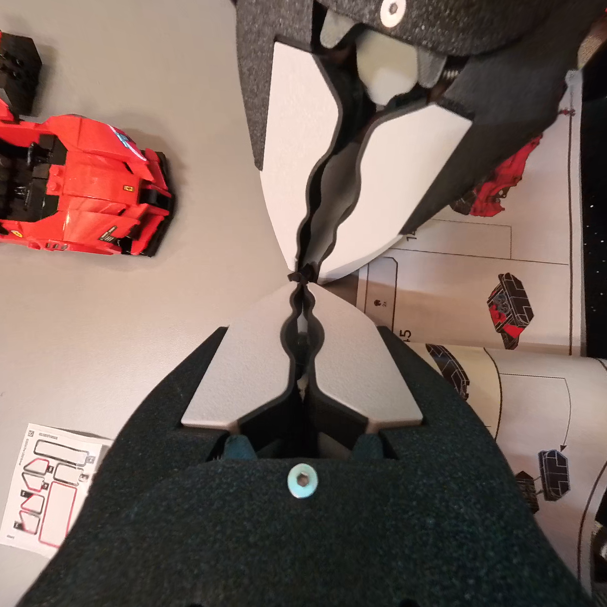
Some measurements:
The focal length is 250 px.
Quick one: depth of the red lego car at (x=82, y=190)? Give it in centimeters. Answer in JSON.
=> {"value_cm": 12.9}
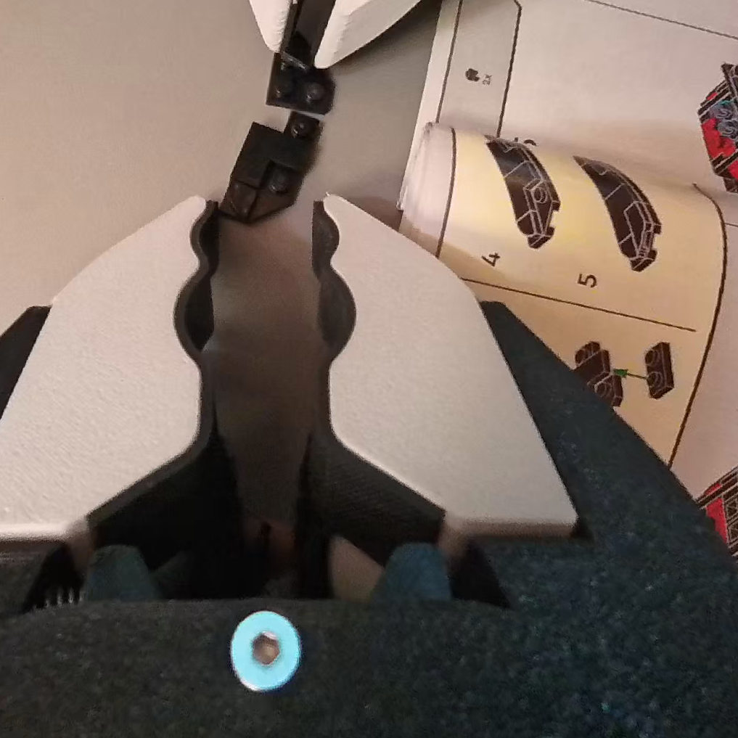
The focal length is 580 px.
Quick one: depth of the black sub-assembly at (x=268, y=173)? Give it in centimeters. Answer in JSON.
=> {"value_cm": 13.6}
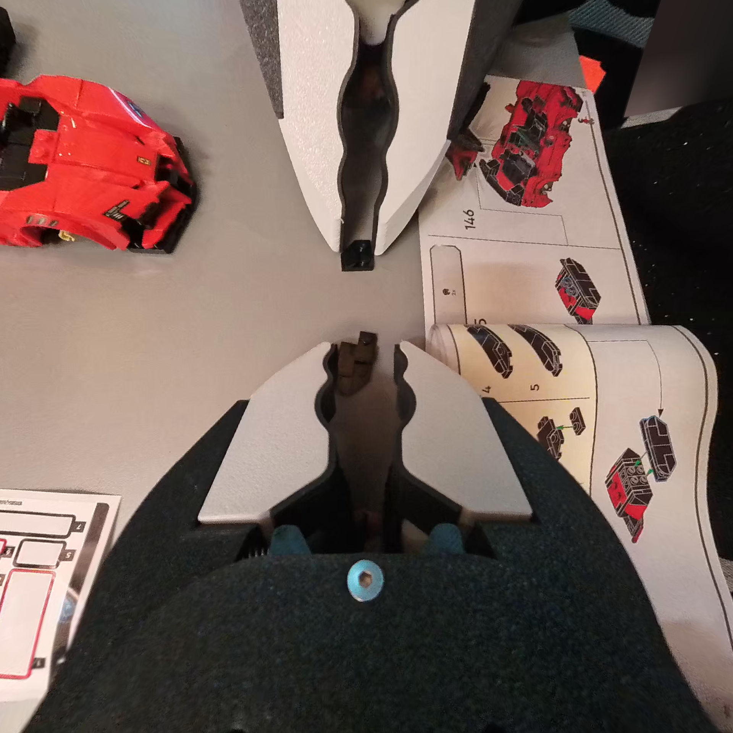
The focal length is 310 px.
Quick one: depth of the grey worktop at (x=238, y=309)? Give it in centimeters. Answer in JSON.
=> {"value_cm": 14.6}
